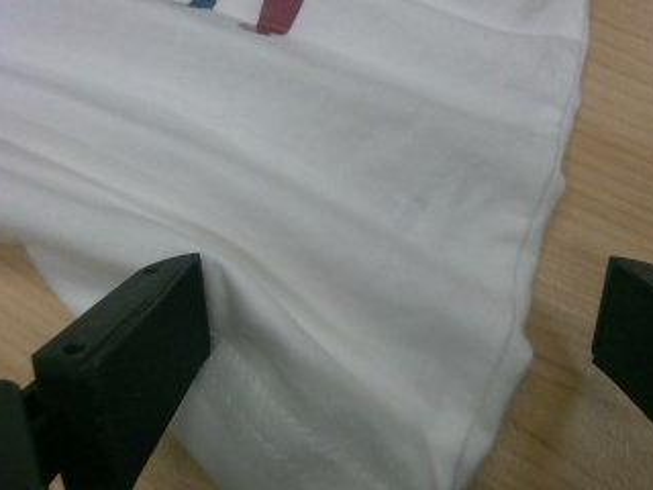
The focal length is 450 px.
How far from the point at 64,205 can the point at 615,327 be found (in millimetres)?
121

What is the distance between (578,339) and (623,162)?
0.06m

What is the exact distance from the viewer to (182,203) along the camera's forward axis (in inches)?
4.62

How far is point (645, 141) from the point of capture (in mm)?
124

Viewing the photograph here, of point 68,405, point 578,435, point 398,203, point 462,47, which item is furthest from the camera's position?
point 462,47

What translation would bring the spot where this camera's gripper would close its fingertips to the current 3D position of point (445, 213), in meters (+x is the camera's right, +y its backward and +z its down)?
(0.014, -0.004, -0.015)

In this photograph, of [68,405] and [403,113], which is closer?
[68,405]

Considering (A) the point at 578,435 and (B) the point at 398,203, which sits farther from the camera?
(B) the point at 398,203

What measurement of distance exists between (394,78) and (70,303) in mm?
104

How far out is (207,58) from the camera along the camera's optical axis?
0.14 metres

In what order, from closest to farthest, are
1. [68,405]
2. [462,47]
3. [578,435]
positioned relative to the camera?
[68,405] → [578,435] → [462,47]

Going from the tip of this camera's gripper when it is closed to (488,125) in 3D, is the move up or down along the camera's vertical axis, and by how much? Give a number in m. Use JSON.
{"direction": "up", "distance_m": 0.041}

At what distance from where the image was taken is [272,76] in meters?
0.13

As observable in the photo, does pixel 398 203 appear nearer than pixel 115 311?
No

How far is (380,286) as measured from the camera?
0.301 feet

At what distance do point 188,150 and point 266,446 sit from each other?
79mm

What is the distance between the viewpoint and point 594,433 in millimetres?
94

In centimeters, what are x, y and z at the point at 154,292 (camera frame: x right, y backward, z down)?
(-2.8, -7.5, 0.8)

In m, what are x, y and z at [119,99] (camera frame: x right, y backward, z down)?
(-0.059, -0.131, -0.042)

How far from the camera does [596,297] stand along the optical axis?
10.6 centimetres

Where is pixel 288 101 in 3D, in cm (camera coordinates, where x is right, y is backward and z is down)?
(-1.1, -13.0, -4.2)

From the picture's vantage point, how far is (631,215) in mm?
115

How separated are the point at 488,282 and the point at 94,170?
0.352 feet

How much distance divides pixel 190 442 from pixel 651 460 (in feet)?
0.32

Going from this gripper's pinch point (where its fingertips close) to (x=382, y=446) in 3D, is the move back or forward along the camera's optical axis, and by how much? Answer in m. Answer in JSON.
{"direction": "back", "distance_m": 0.031}

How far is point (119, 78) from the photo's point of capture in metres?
0.14

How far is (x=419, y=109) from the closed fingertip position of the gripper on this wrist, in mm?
51
